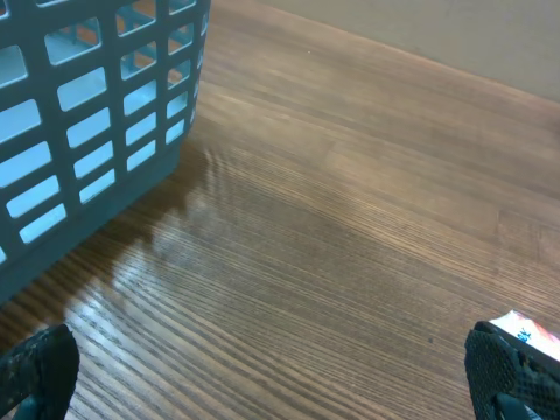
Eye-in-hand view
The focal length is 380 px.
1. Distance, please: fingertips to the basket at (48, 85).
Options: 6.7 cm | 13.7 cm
13.7 cm
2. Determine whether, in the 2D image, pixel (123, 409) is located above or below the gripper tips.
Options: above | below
below
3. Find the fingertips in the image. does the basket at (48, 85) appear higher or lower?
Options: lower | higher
higher
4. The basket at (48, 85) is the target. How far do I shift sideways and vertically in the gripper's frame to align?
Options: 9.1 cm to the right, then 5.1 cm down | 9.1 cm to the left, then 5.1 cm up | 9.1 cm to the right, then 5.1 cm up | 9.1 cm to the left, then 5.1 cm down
9.1 cm to the left, then 5.1 cm up
